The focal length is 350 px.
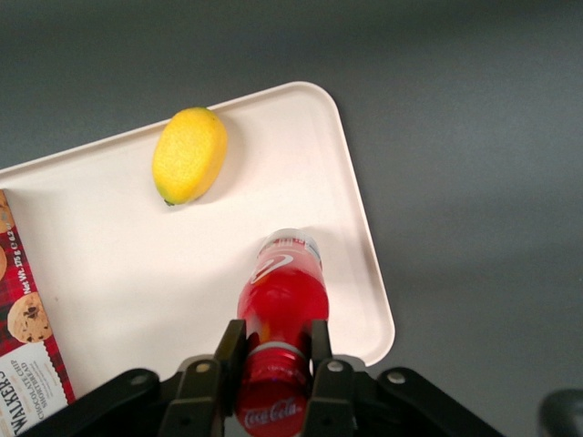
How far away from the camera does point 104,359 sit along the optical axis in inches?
12.82

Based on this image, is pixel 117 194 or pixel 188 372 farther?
pixel 117 194

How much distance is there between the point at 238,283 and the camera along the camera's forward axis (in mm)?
319

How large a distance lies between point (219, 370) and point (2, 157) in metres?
0.34

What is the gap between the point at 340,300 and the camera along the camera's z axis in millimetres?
318

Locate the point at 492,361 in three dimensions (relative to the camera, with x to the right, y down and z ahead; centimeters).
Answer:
(18.3, 13.3, 32.3)

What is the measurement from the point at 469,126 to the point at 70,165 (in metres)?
0.36

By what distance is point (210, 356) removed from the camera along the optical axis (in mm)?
122

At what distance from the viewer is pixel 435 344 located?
322mm

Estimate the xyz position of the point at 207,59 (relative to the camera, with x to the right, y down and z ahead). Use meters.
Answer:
(-0.078, -0.142, 0.310)

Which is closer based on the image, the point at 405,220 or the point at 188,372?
the point at 188,372

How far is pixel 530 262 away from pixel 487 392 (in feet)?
0.42

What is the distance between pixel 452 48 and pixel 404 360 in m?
0.28

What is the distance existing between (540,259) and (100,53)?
17.31 inches

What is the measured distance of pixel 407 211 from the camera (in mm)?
314

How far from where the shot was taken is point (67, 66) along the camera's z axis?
1.038 ft

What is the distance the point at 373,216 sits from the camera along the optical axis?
0.32 m

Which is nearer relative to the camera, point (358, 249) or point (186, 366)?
point (186, 366)

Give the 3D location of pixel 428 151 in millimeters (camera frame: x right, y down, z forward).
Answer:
(118, -60, 310)

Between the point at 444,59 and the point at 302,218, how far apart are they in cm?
18.6

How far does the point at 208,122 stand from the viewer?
0.890ft
